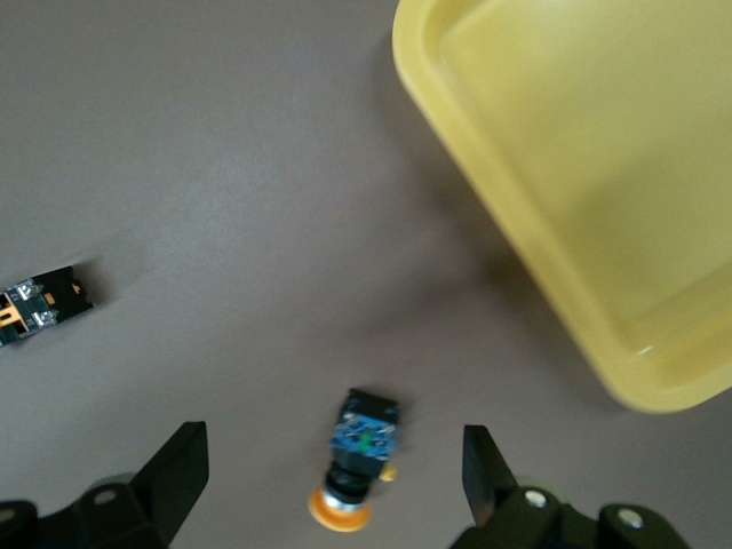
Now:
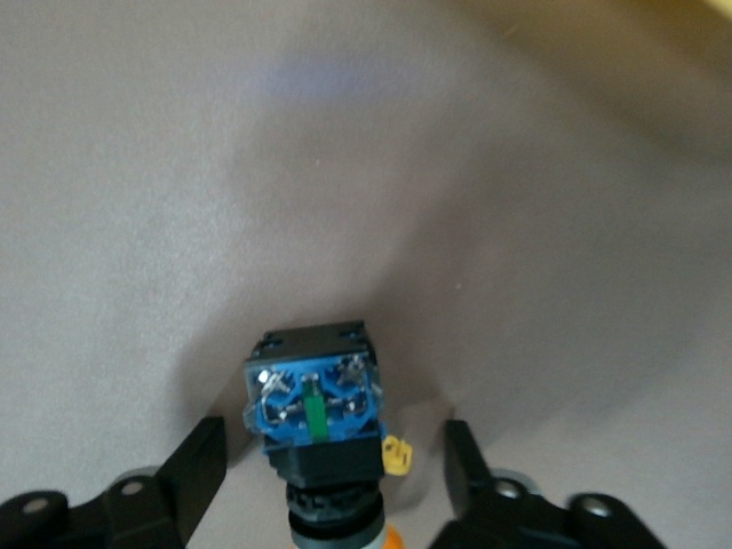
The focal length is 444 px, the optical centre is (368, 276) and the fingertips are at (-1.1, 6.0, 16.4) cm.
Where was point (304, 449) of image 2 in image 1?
[351, 453]
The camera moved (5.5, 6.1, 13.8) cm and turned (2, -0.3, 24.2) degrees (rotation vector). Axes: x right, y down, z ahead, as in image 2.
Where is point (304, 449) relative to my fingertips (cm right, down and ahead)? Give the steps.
Same point in image 1: (351, 453)
Lens distortion: small
Without the rotation = (351, 453) rotated by (-2, 0.3, -24.2) degrees = (431, 462)
Disparity in x = 431 - 304 = 127 px
Pixels from centre = 431 - 368 = 63 px
Depth = (focal length * move right - pixels from centre * move ahead) / disparity = (444 * 5.5 - 63 * 13.8) / 127 = (2442 - 869.4) / 127 = 1572.6 / 127 = 12.4 cm
Right of the camera = (x - centre x) * depth / focal length = (304 - 368) * 12.4 / 444 = -1.8 cm
Down from the camera = (y - centre y) * depth / focal length = (449 - 276) * 12.4 / 444 = 4.8 cm
Offset = (right, down, depth) - fingertips = (-1.8, 4.8, 12.4) - (-1.1, 6.0, 16.4) = (-0.7, -1.2, -4.0) cm
Is that point where the fingertips would close? maybe
